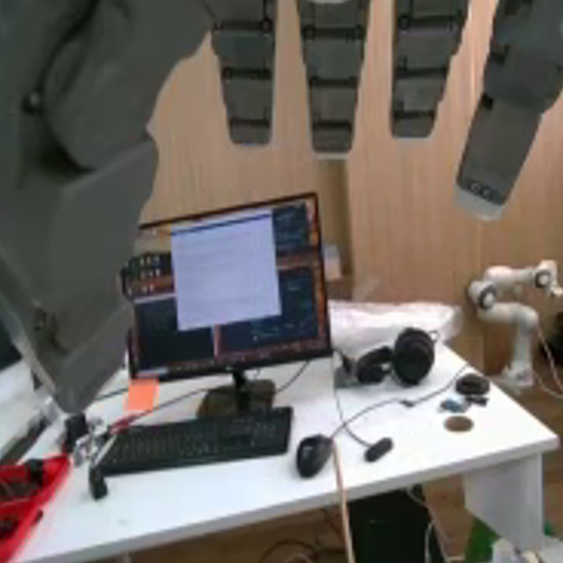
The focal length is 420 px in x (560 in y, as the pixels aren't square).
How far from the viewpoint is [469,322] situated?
261.9 cm

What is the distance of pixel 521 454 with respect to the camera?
2.466ft

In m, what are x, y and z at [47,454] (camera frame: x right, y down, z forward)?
(-0.579, 0.323, 1.061)

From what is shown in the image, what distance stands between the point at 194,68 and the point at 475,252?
6.347 ft

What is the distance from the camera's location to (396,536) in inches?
39.66

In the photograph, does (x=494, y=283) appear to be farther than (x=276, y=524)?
Yes

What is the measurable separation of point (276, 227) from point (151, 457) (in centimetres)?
49.8

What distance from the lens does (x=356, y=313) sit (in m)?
1.133

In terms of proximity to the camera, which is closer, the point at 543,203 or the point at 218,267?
the point at 218,267

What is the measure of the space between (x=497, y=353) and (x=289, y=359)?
220.5 cm

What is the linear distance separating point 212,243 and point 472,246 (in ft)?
6.684

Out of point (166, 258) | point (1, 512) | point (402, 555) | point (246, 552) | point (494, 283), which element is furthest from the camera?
point (494, 283)

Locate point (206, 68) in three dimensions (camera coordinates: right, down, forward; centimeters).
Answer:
(-44.8, -96.3, 254.7)

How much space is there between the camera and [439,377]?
41.05 inches

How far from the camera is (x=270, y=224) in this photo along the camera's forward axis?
1.070 meters

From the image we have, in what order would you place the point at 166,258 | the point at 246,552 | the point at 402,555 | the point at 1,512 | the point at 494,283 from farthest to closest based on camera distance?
the point at 494,283, the point at 246,552, the point at 166,258, the point at 402,555, the point at 1,512

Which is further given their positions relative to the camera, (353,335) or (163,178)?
(163,178)

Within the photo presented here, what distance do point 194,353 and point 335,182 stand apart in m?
1.773

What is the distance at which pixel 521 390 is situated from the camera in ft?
7.945

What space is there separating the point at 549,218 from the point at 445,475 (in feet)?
7.992

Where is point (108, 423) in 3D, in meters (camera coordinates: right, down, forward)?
(-0.467, 0.290, 1.154)

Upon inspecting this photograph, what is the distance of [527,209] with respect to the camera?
2.609 m

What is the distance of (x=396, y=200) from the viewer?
2.512m
